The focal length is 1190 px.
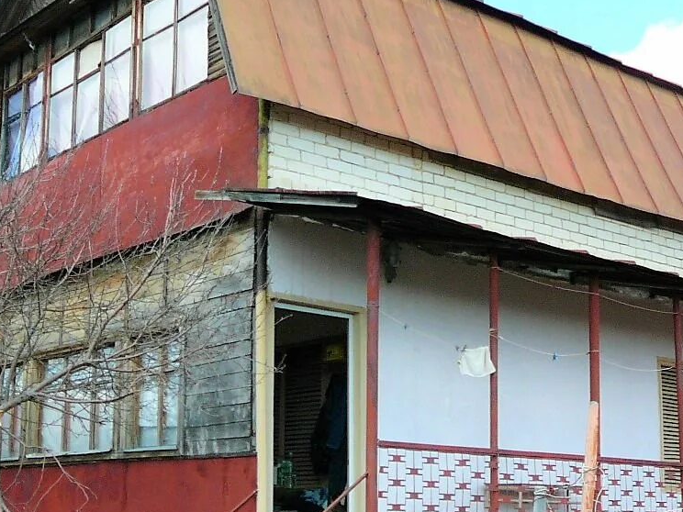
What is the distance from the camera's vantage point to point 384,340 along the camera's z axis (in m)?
10.4

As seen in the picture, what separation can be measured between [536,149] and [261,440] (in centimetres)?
474

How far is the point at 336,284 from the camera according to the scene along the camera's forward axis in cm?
1030

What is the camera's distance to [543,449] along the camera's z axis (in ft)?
38.2

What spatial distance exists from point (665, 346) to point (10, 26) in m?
8.80

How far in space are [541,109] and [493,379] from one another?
424cm

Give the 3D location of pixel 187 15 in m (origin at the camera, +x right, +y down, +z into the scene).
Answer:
(-1.51, -2.36, 11.74)

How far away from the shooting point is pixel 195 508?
10184 mm

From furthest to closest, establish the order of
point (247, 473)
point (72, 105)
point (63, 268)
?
1. point (72, 105)
2. point (63, 268)
3. point (247, 473)

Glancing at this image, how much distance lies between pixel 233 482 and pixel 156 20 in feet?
16.6

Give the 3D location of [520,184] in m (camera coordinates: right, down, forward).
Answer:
(1.86, -0.74, 12.37)

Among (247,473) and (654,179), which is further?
(654,179)

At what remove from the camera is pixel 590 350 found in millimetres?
10628

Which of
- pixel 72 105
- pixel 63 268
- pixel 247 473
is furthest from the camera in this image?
pixel 72 105

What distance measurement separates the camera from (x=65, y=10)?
13680mm

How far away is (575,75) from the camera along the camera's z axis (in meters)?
14.0

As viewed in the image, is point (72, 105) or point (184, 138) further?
point (72, 105)

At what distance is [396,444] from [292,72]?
11.4 feet

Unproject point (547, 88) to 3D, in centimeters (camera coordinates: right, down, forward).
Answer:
(231, -187, 1336)

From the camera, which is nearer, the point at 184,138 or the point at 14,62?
the point at 184,138

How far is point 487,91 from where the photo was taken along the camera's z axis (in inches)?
490

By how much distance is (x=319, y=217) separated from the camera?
967cm

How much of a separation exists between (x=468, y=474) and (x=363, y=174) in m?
2.90
